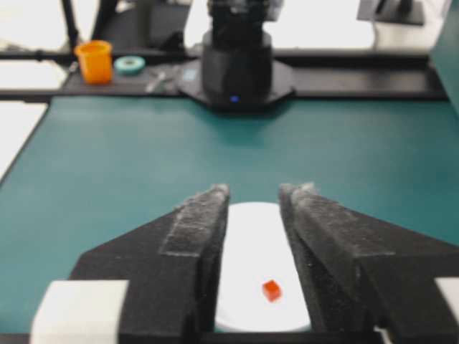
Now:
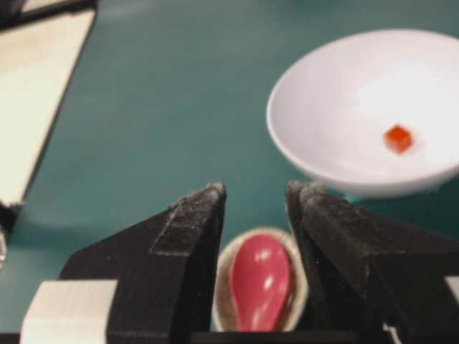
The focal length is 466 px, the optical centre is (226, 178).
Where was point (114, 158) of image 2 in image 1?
[38, 253]
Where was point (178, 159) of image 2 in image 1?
hidden
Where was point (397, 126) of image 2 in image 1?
[271, 281]
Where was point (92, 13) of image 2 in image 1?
[44, 107]
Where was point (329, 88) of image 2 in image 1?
[229, 238]
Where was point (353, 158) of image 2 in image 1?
[235, 298]
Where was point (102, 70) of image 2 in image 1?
[43, 166]
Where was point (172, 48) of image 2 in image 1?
[110, 161]
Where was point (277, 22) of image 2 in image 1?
[202, 162]
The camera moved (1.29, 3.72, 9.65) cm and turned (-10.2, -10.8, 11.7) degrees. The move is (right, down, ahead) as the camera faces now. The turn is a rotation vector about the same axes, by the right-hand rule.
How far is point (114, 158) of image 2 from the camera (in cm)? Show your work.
In image 1: (38, 253)
Lens distortion: small
Corrected for the turn = (38, 253) rotated by (10.2, 10.8, -11.7) degrees = (145, 193)
Disparity in y = 193 - 158 = 35 px
Pixels from centre = 193 - 178 = 15 px
Depth = (focal length * move down - pixels from centre * move ahead) / disparity = (466 * 3.72 - 15 * 9.65) / 35 = (1733.52 - 144.75) / 35 = 1588.77 / 35 = 45.4 cm
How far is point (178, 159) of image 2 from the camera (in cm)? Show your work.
In image 1: hidden, so can't triangulate
Depth by eye ~ 42.2 cm
